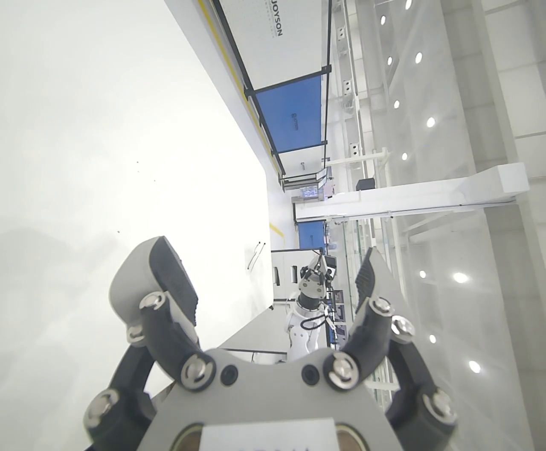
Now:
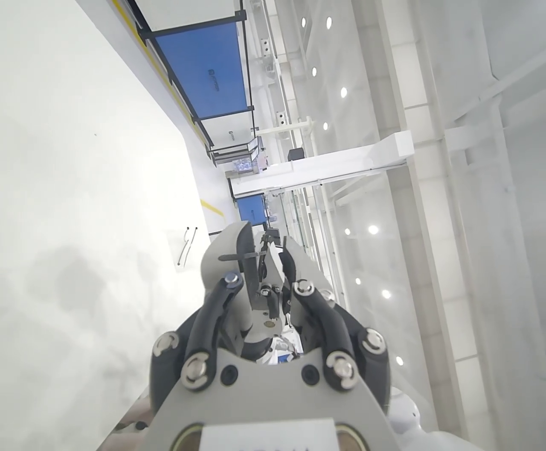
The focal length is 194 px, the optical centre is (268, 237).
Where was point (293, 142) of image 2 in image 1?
[364, 172]
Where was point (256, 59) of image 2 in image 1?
[336, 98]
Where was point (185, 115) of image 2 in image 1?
[266, 149]
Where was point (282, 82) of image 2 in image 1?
[359, 116]
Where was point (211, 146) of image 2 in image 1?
[283, 174]
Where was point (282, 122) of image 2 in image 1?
[355, 153]
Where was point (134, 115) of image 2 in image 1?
[237, 160]
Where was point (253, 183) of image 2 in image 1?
[316, 210]
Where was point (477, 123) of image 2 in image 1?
out of view
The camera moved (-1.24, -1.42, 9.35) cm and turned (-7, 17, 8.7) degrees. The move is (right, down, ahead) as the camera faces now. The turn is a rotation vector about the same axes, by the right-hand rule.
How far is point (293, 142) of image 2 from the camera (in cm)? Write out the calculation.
In image 1: (364, 172)
Lens distortion: small
With the camera's turn undone = (364, 172) rotated by (7, -17, -8.7) degrees = (291, 142)
Shift in x = 291 - 293 = -2 px, too small to triangulate
Depth by eye ≈ 478.2 cm
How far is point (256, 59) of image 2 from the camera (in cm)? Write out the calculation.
In image 1: (336, 98)
Lens distortion: small
With the camera's turn undone = (336, 98) rotated by (7, -17, -8.7) degrees = (255, 61)
Shift in y = 61 - 59 = 2 px, too small to triangulate
Depth by eye ≈ 438.5 cm
